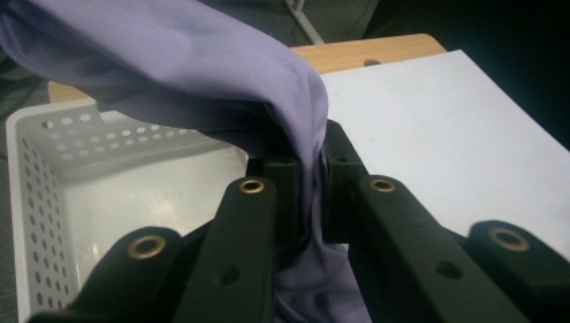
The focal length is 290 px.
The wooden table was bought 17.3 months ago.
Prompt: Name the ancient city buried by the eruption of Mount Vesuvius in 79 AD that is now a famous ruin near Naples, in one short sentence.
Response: The city was Pompeii.

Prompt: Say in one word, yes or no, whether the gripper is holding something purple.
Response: Yes

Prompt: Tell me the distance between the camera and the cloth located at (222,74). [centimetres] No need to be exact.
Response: about 9 cm

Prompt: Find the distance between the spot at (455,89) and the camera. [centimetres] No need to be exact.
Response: about 60 cm

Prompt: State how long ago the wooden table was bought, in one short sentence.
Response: The wooden table was bought 17.3 months ago.

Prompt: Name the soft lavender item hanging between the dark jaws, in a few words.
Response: a piece of fabric

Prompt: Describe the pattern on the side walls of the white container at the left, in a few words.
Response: rows of small round holes

